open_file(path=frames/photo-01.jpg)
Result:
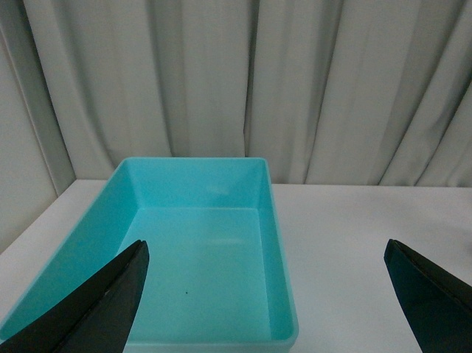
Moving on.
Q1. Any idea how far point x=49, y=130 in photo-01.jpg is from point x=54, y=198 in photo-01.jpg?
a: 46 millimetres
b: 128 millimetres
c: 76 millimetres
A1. b

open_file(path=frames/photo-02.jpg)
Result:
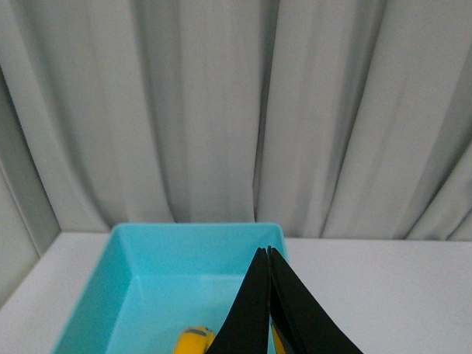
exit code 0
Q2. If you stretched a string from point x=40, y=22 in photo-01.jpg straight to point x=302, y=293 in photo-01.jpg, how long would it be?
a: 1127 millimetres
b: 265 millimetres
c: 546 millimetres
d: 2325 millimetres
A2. c

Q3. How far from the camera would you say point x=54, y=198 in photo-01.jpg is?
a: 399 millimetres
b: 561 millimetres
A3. b

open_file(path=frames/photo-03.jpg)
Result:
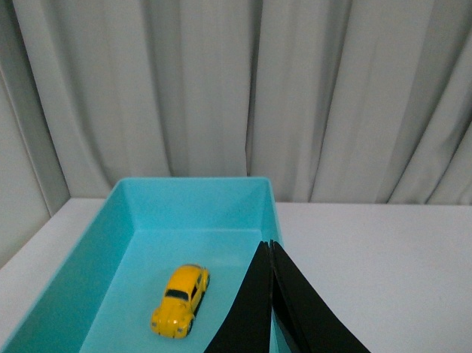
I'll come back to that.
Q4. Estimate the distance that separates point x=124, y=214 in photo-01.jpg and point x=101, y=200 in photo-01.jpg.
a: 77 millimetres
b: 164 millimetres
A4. a

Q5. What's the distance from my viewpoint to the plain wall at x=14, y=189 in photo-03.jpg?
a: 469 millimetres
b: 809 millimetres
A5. a

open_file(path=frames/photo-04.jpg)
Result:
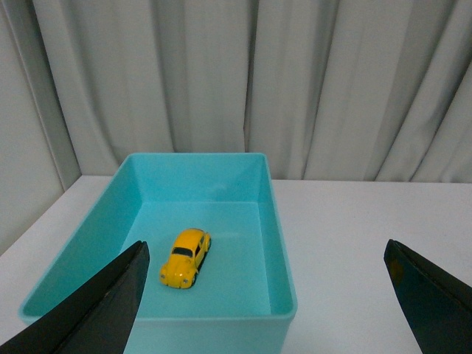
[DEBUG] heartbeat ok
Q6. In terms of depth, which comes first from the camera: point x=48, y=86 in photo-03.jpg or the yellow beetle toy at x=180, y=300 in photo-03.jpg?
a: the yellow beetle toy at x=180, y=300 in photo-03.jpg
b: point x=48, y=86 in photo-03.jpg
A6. a

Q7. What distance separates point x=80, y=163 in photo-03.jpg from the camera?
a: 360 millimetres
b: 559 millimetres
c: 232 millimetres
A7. b

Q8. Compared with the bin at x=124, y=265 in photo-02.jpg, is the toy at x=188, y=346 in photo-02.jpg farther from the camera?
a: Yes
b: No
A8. b

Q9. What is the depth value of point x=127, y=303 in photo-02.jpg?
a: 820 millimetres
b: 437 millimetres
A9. b

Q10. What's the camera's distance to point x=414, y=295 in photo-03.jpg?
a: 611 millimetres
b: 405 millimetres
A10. b

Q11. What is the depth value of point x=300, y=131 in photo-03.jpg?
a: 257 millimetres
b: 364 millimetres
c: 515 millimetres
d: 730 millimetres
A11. c

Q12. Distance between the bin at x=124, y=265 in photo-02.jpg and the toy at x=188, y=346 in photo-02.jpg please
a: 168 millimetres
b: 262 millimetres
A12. a

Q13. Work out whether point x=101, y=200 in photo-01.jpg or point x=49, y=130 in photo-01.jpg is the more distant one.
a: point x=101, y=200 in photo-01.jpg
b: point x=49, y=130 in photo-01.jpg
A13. b

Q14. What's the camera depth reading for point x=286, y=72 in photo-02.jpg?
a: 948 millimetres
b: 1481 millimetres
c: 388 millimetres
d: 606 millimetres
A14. c

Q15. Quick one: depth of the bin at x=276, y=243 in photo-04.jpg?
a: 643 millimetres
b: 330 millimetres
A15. b

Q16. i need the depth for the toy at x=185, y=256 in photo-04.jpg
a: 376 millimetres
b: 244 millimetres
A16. a

